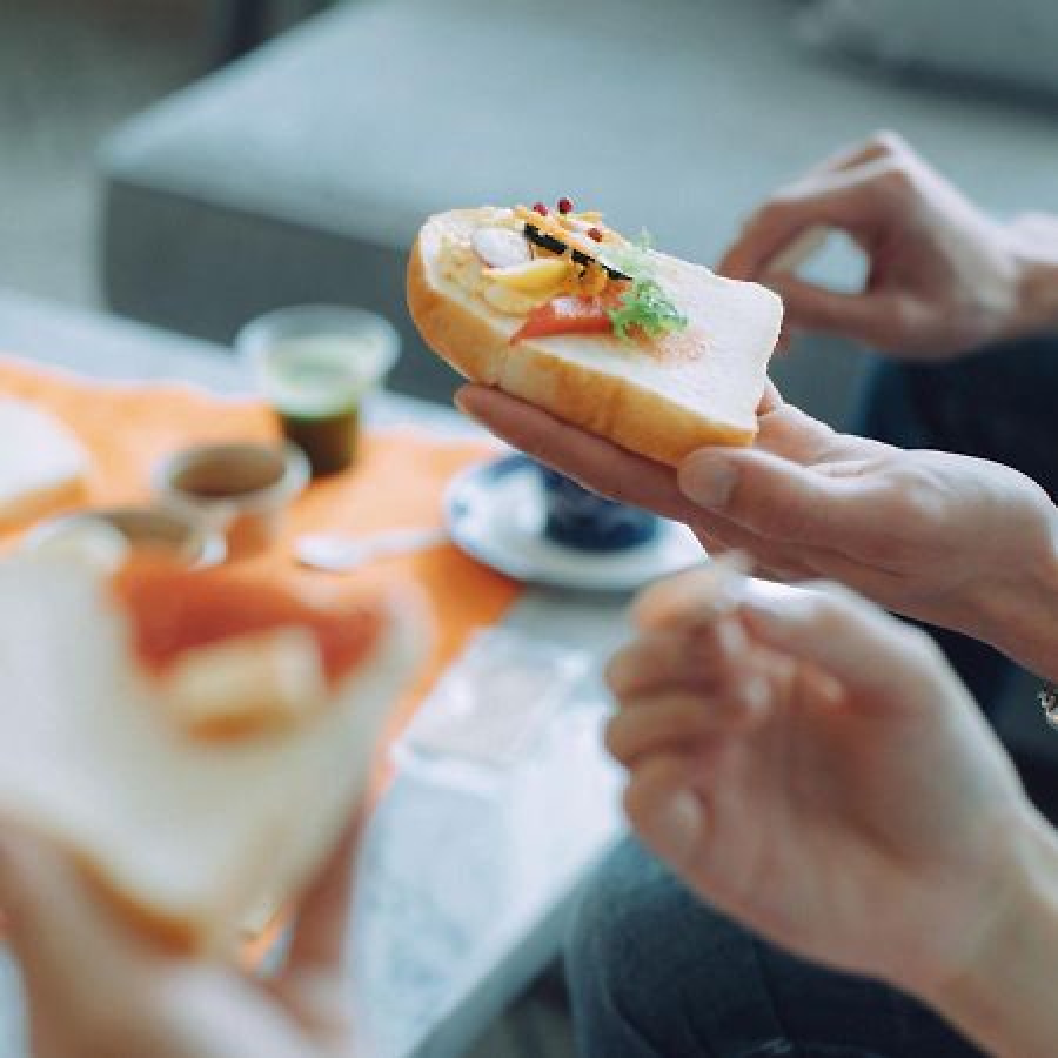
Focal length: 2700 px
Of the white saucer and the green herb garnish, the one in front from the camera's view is the green herb garnish.
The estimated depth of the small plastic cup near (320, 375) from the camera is 145 centimeters.
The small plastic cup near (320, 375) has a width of 8 centimeters.
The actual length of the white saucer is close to 13 centimeters.
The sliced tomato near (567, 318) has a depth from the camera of 95 centimeters.
